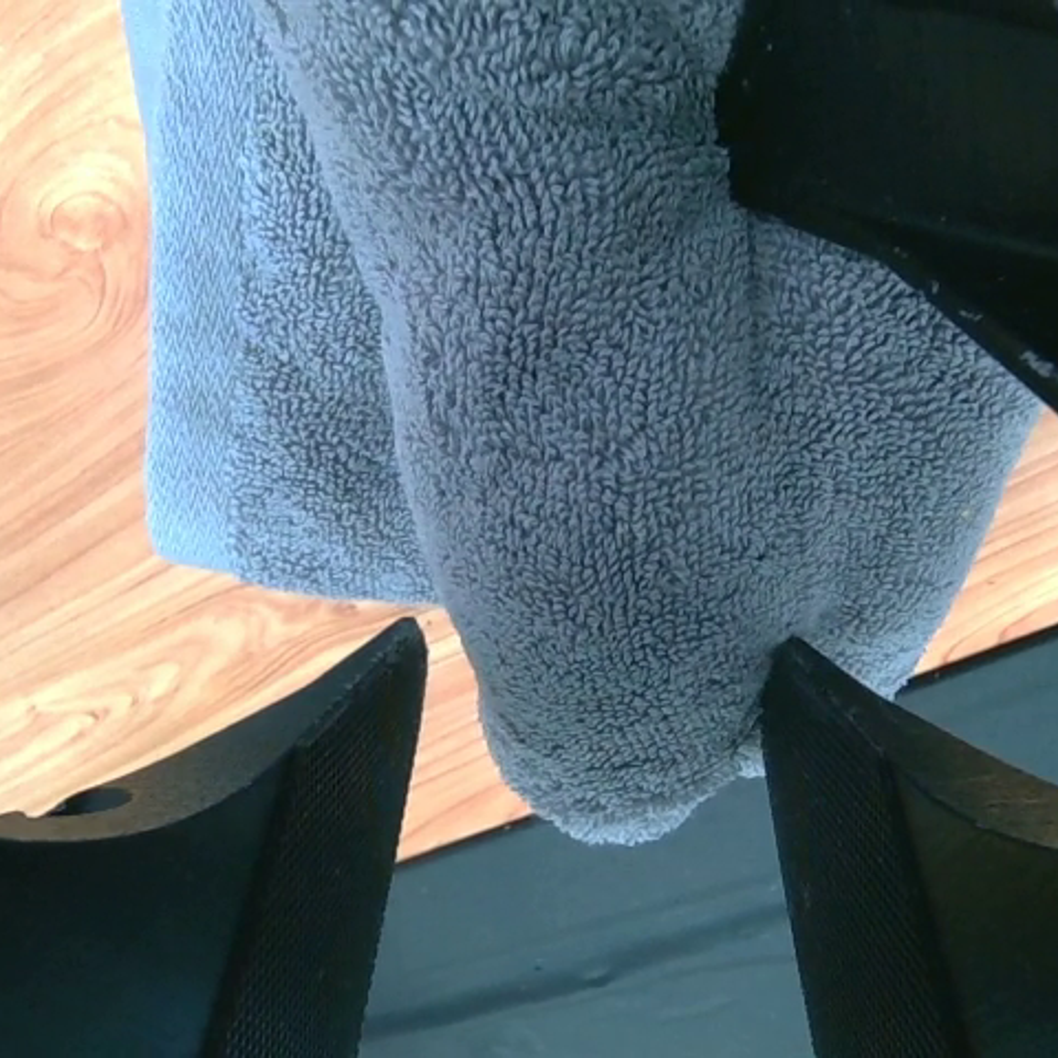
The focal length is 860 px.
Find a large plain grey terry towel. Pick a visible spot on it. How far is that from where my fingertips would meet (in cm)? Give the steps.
Where the fingertips would meet: at (587, 654), depth ≈ 14.9 cm
Large plain grey terry towel: at (488, 362), depth ≈ 9.7 cm
Ahead = object depth - fingertip depth = 9.7 - 14.9 = -5.2 cm
Right of the fingertips ≈ -1.1 cm
Down from the fingertips ≈ -4.0 cm
Distance = √(ahead² + right² + down²) = √((-5.2)² + (-1.1)² + (-4.0)²) = 6.7 cm
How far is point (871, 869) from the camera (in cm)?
9.0
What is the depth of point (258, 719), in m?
0.102
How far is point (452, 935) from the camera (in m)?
0.249
